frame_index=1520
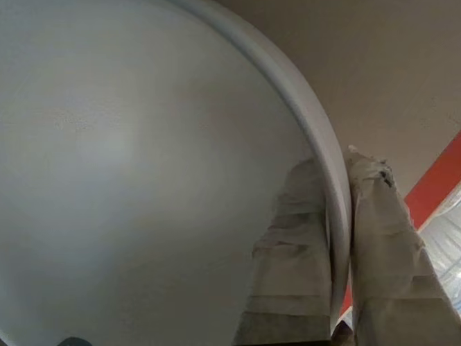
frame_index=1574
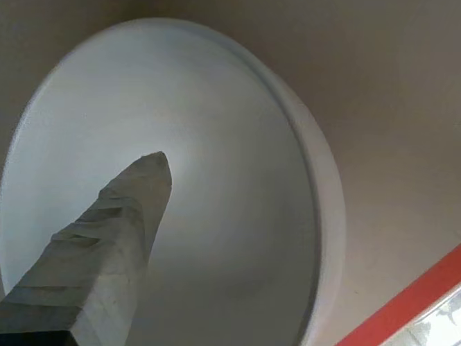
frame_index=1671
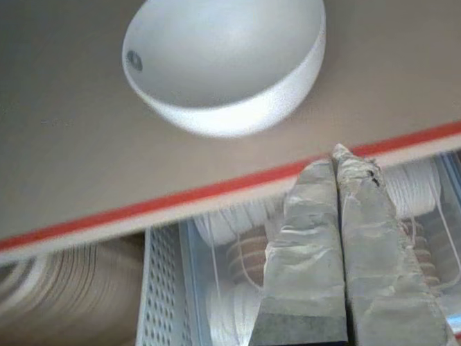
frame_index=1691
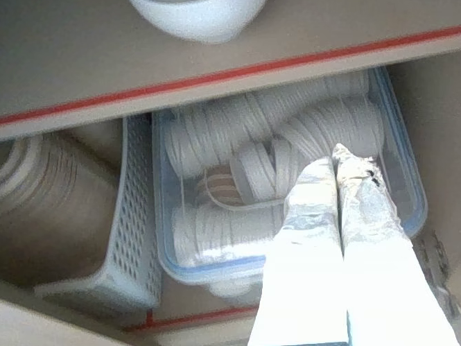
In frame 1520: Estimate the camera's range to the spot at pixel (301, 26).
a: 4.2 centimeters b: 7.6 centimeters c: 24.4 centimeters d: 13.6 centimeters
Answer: d: 13.6 centimeters
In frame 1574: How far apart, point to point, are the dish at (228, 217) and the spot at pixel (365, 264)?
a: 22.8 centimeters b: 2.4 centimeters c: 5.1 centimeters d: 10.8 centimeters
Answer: c: 5.1 centimeters
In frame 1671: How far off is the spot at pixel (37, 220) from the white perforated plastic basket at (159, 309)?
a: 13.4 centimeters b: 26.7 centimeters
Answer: b: 26.7 centimeters
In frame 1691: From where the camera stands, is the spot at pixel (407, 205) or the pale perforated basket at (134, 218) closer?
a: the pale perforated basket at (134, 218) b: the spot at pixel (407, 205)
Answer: b: the spot at pixel (407, 205)
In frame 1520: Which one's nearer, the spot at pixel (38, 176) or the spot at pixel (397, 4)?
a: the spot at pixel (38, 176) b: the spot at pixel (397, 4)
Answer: b: the spot at pixel (397, 4)
